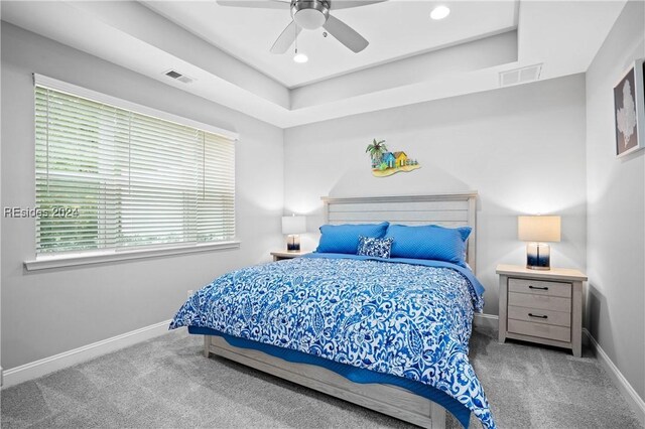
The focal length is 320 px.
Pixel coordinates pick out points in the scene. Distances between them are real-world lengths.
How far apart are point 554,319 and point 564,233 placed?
0.91 m

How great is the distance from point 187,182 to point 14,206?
57.9 inches

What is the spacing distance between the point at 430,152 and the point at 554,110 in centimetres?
123

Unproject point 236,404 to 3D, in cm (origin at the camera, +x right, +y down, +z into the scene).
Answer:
(-53, 117, 196)

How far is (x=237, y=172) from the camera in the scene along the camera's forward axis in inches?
161

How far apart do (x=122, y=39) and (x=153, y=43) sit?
0.70ft

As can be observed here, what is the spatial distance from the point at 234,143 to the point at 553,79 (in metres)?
3.56

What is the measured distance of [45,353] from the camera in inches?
93.7

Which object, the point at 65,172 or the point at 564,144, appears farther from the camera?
the point at 564,144

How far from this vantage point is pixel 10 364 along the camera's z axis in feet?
7.24

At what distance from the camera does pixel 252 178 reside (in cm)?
434

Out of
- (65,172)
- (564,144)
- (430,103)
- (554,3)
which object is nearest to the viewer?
(554,3)

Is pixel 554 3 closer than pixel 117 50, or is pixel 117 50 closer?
pixel 554 3

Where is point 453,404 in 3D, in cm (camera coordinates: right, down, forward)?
(62, 91, 152)

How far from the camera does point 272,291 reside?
2.17 metres

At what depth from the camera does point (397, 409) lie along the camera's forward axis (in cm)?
172

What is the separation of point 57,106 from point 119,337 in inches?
78.4

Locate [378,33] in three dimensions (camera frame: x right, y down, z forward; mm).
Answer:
(506, -1635, 2869)

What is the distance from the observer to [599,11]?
212cm

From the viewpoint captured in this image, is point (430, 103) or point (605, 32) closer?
point (605, 32)

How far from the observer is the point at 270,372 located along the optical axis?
220cm

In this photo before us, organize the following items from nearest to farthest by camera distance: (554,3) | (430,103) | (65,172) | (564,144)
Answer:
(554,3) → (65,172) → (564,144) → (430,103)

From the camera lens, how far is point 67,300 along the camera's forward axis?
251 centimetres
